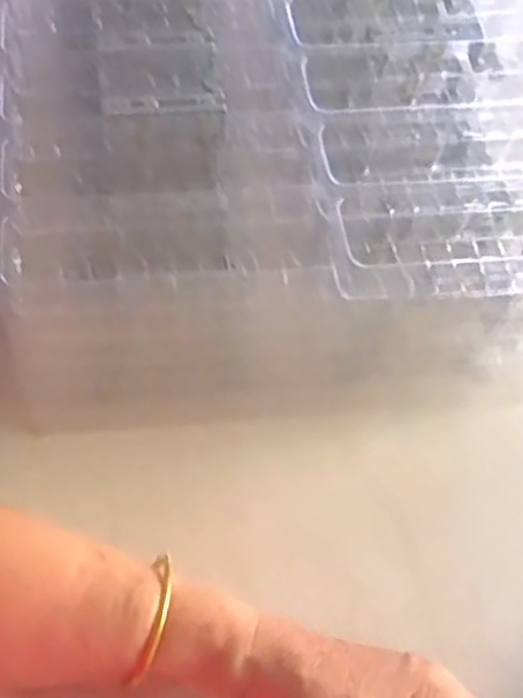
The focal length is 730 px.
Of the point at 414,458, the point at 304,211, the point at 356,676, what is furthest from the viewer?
the point at 414,458

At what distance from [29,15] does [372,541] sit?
40.1cm

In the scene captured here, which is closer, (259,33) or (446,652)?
(446,652)

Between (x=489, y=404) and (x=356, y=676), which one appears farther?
(x=489, y=404)

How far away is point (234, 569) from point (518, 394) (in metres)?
0.223

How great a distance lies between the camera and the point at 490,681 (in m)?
0.399

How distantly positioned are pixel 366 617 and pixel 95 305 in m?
0.235

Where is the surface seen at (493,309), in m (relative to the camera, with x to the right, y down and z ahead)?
(0.129, -0.021, 0.429)

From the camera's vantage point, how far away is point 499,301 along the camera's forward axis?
0.427 m

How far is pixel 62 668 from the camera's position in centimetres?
33.3

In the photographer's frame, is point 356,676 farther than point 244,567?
No

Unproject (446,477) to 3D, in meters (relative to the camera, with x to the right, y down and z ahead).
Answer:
(0.116, 0.082, 0.468)

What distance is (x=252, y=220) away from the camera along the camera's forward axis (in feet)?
1.326

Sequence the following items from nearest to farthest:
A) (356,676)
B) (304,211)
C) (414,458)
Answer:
1. (356,676)
2. (304,211)
3. (414,458)

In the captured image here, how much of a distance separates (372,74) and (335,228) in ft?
0.460

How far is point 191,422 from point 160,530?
0.070 metres

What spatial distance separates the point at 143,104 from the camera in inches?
16.34

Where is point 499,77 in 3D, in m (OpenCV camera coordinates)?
(0.144, -0.165, 0.481)

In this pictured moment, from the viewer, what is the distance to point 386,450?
0.471m

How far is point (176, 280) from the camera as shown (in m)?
0.376

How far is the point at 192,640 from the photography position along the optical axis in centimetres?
32.5

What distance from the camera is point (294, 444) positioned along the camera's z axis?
0.458 m

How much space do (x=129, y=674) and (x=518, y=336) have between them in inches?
11.59
